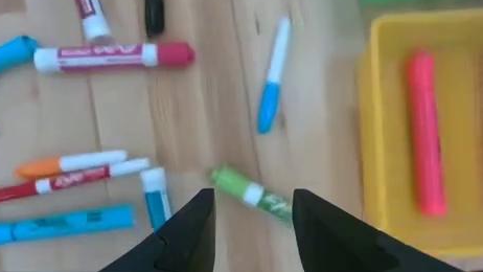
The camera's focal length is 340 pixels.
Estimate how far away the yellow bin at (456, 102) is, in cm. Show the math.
Actual span ≈ 15.2 cm
Opposite edges: (456, 10), (456, 257)
Span in the image = 257 − 10 = 247 px
Distance = focal length × actual span ÷ span in the image = 340 × 15.2 ÷ 247 = 20.9 cm
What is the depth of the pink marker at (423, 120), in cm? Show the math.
Actual span ≈ 12.3 cm
Opposite edges: (418, 49), (432, 217)
Span in the image = √((432 − 418)² + (217 − 49)²) = 169 px
Distance = focal length × actual span ÷ span in the image = 340 × 12.3 ÷ 169 = 24.7 cm
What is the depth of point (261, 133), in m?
0.260
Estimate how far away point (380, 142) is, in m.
0.213
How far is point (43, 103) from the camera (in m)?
0.272
